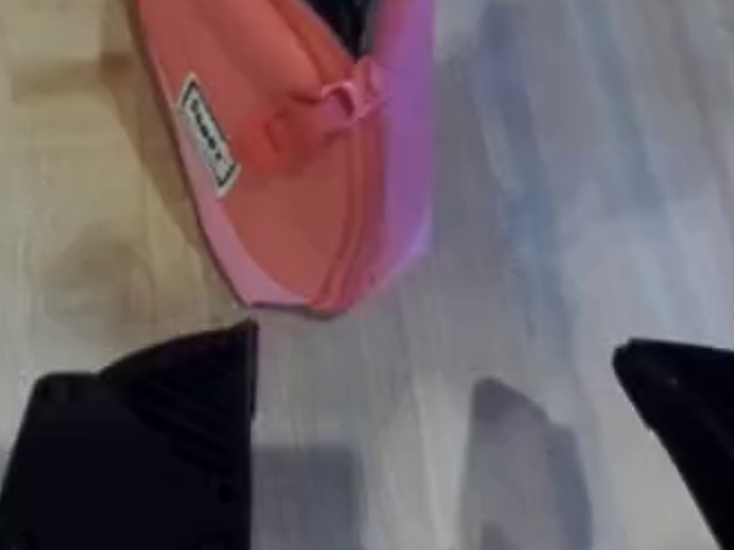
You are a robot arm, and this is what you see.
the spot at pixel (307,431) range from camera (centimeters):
27.6
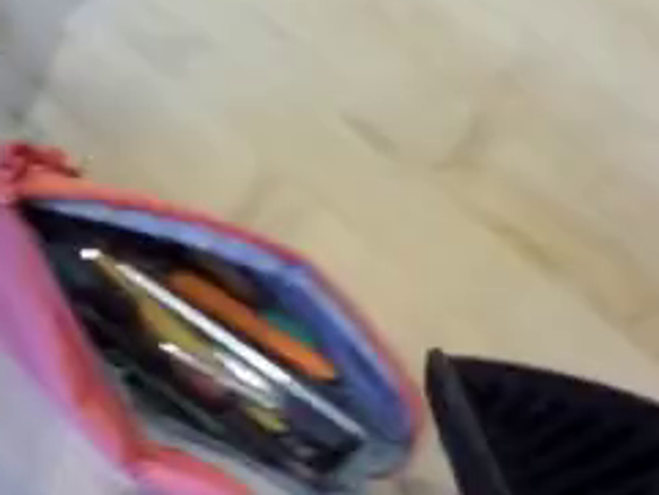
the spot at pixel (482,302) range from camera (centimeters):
48.3
